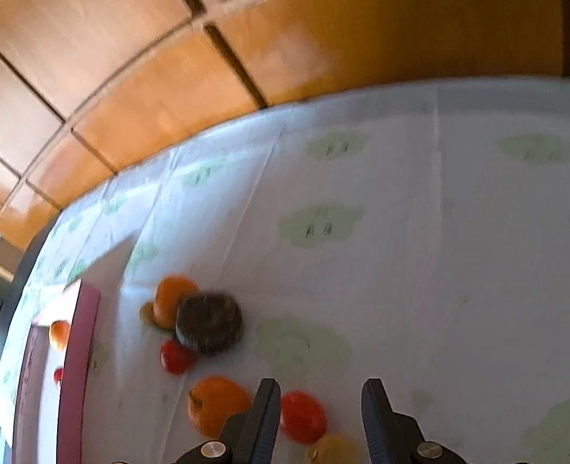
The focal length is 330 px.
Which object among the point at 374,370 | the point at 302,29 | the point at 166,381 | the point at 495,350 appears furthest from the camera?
the point at 302,29

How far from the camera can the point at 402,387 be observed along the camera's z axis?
0.15 m

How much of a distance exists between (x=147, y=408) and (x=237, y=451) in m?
0.19

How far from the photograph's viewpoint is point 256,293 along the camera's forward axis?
23.4 cm

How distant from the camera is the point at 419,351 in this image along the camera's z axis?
15.7 centimetres

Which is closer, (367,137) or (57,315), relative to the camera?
(367,137)

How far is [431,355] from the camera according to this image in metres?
0.15

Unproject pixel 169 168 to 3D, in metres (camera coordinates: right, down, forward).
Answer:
(-0.165, -0.096, 0.444)

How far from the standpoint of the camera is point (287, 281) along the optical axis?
22.8 cm

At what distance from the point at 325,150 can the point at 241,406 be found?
229 mm

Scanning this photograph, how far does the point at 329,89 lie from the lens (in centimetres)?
37.1

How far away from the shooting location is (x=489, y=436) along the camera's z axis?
0.365 feet

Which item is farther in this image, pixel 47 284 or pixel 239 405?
pixel 47 284

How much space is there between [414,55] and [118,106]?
0.44 meters

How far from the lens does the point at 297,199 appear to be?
0.27m

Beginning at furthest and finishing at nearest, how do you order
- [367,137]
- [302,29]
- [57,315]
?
[57,315] → [302,29] → [367,137]

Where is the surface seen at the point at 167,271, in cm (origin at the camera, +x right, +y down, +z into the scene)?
(-11.4, 3.4, 29.9)

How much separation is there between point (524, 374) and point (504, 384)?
0.50 inches

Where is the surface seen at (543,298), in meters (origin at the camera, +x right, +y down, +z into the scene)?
(0.145, 0.030, 0.138)

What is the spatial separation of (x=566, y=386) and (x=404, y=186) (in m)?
0.17

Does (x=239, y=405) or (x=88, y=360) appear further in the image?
(x=88, y=360)

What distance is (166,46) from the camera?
1.192 feet

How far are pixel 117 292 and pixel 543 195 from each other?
0.41m
